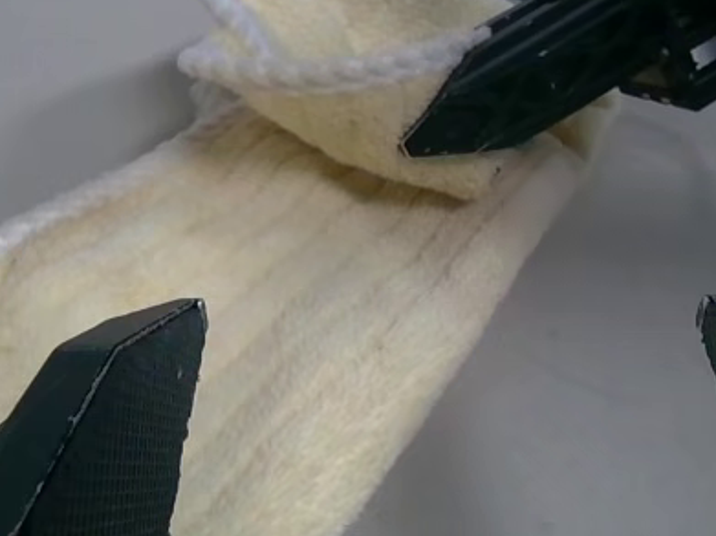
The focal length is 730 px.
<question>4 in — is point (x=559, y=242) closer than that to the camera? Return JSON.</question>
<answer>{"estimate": false}</answer>
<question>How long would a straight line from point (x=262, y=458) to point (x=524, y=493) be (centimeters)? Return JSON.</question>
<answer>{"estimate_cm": 5.6}</answer>
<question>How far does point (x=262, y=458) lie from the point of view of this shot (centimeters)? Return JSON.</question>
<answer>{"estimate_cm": 14.2}</answer>
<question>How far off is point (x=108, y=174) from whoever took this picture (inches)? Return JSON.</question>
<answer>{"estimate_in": 8.3}</answer>
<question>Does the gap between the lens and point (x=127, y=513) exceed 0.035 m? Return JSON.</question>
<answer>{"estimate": true}</answer>
